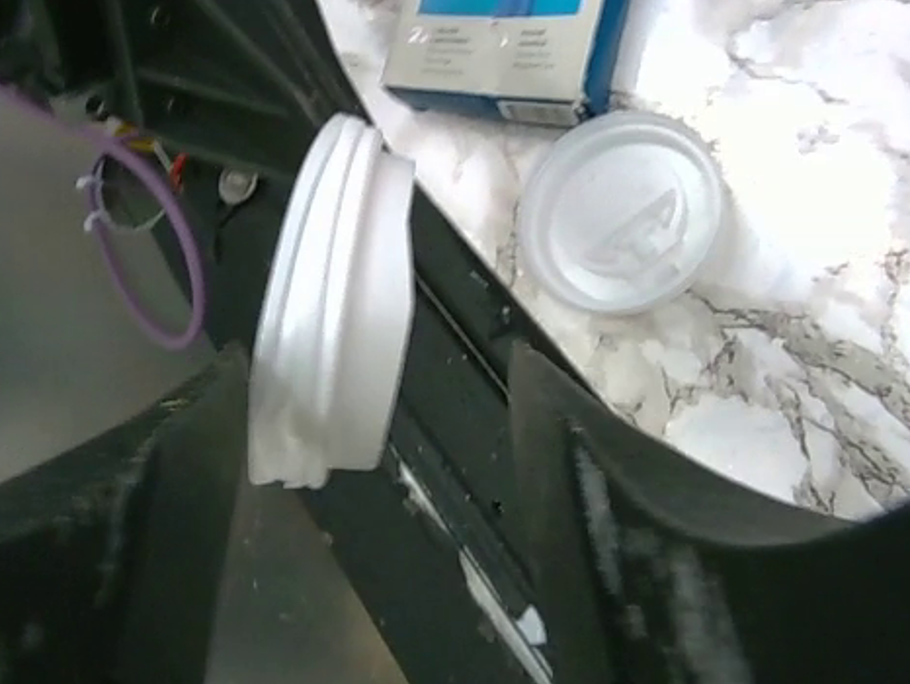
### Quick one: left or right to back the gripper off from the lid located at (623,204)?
Left.

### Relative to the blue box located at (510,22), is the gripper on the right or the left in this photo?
Left.

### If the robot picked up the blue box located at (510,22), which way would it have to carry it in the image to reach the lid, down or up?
Down.

